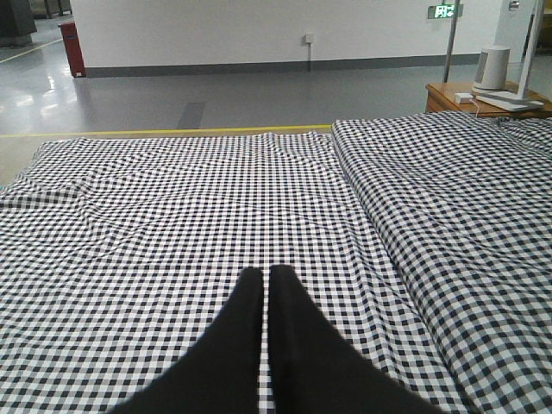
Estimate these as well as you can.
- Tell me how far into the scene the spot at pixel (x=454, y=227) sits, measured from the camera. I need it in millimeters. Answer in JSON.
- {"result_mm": 822}
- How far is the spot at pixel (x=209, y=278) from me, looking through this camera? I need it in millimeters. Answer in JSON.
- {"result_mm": 828}
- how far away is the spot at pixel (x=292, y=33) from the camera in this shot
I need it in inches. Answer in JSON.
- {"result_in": 176.3}
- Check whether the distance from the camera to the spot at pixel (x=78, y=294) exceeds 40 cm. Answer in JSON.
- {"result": true}
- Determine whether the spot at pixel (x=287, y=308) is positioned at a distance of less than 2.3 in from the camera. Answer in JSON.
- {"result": false}
